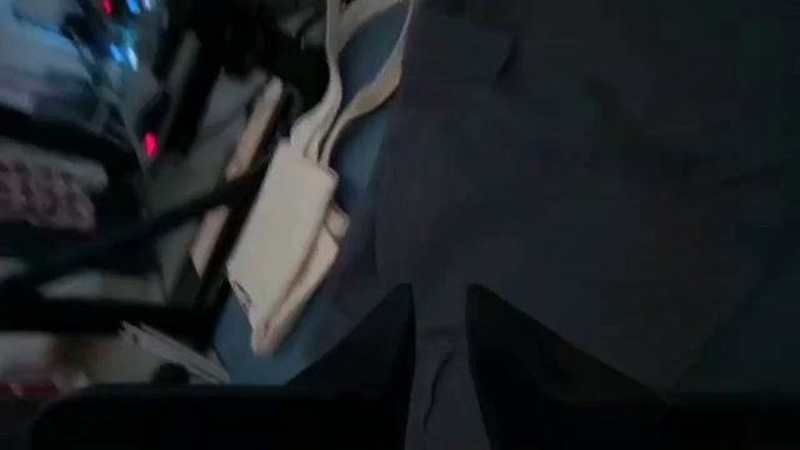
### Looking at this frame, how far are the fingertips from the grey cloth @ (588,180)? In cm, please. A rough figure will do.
The grey cloth @ (588,180) is 16 cm away.

